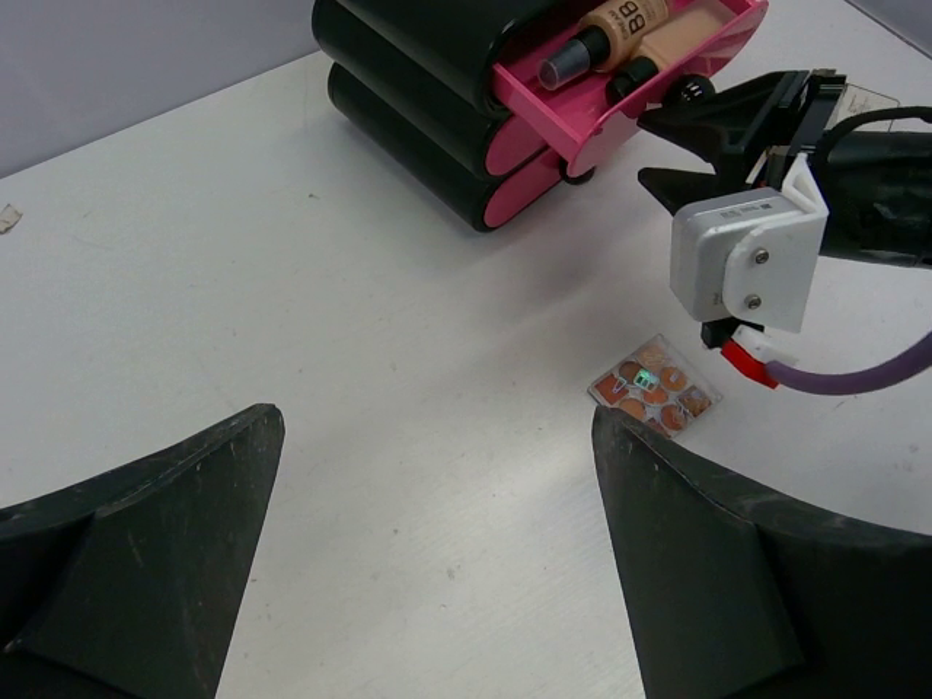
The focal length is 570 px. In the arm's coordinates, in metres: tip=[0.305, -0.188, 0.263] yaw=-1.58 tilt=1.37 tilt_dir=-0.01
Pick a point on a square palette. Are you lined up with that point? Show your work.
Square palette: pixel (651, 385)
Going straight down, the gripper lands at: (449, 561)
Gap right in the picture ≈ 0.146 m
Gap up in the picture ≈ 0.119 m
Picture right, in the arm's axes = (cos(yaw), sin(yaw)) = (cos(-1.58), sin(-1.58)) = (-0.009, -1.000)
Picture up, in the arm's axes = (-sin(yaw), cos(yaw)) = (1.000, -0.009)
Move = gap right · picture right + gap up · picture up = 0.146 · (-0.009, -1.000) + 0.119 · (1.000, -0.009) = (0.118, -0.147) m
Goal = tip + move = (0.305, -0.188) + (0.118, -0.147) = (0.423, -0.335) m
Distance to move = √(0.118² + (-0.147)²) = 0.189 m
Lined up (within 0.02 m)? 0.189 ≥ 0.02, so no
